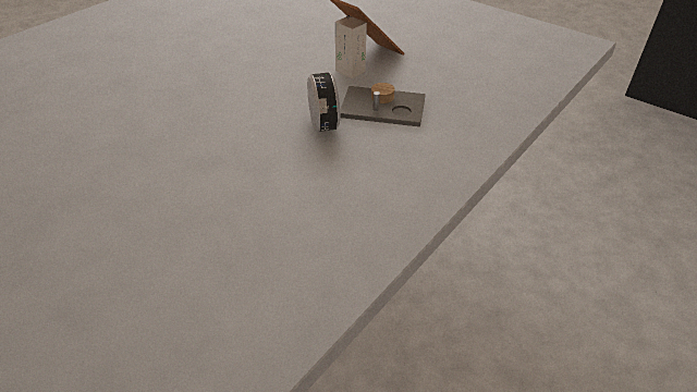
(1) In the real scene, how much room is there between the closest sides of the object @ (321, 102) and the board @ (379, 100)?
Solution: 1.0 cm
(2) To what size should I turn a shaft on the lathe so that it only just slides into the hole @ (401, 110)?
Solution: 3.1 cm
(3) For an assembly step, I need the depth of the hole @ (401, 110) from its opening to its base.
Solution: 0.4 cm
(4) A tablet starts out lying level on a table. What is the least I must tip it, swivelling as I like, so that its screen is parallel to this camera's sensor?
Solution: 48 degrees
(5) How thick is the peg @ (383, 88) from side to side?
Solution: 3.7 cm
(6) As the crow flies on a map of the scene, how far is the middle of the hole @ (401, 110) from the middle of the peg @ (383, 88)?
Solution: 4.9 cm
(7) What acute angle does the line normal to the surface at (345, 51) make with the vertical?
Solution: 90 degrees
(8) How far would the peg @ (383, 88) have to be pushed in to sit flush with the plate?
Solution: 1.6 cm
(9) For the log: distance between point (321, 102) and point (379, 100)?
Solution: 13.6 cm
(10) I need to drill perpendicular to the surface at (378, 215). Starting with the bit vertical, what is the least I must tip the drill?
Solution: 0 degrees
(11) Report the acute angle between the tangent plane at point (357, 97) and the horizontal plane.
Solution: 0 degrees
